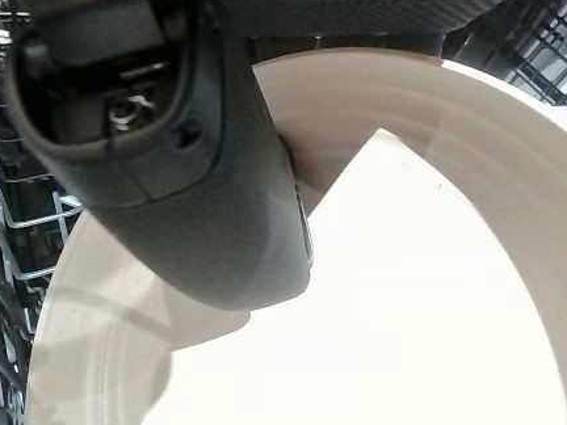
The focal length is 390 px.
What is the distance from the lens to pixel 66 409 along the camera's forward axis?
0.419ft

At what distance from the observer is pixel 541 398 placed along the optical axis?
100 millimetres

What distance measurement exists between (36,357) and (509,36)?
19.81 inches

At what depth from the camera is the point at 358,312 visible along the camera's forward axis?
0.116 m

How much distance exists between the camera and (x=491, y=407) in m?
0.102

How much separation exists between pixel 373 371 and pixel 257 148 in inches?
3.06

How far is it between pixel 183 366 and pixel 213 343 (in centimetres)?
1.2

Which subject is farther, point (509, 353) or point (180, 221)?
point (509, 353)

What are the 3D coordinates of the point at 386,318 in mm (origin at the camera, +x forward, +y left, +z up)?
(113, -30, -30)

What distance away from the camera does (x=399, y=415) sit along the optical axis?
0.353ft

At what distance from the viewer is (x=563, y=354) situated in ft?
0.330

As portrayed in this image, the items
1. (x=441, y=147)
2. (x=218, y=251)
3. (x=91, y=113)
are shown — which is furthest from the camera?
(x=441, y=147)

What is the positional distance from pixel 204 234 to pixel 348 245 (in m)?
0.057

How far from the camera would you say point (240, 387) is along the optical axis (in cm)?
12.2

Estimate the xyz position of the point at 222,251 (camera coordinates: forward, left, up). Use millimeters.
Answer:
(77, 11, -7)

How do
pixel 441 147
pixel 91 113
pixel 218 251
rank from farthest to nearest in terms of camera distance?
1. pixel 441 147
2. pixel 218 251
3. pixel 91 113

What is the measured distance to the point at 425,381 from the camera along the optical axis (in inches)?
4.25

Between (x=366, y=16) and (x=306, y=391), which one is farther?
(x=306, y=391)

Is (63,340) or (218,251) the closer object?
(218,251)

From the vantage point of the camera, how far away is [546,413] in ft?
0.326

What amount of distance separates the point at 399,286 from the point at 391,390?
1.11 inches

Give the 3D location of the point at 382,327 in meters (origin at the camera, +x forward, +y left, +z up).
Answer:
(0.113, -0.029, -0.033)
